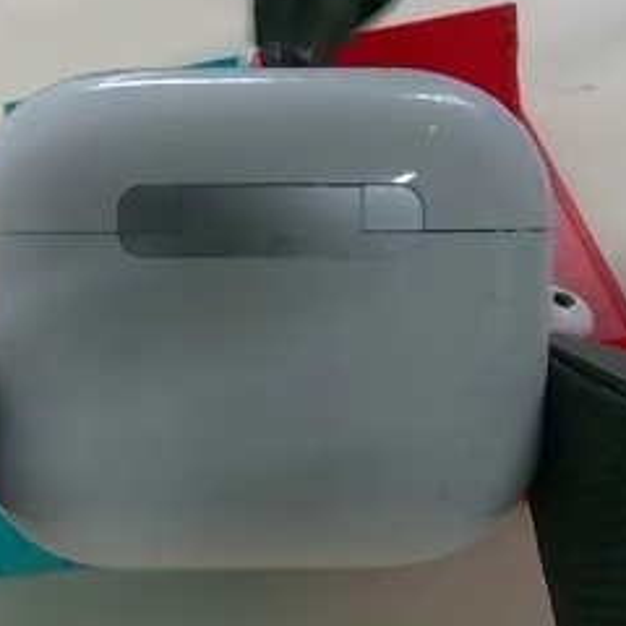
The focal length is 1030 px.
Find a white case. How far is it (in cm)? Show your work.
Position in the image: (262, 285)
Endpoints: (259, 71), (259, 567)
Size in pixels = 567 - 71 = 496 px
Actual size ~ 4.3 cm
Depth = focal length * actual size / size in pixels = 1030 * 4.3 / 496 = 8.9 cm
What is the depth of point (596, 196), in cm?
27.0
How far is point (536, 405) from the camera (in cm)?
9.0
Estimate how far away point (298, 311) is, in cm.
8.6
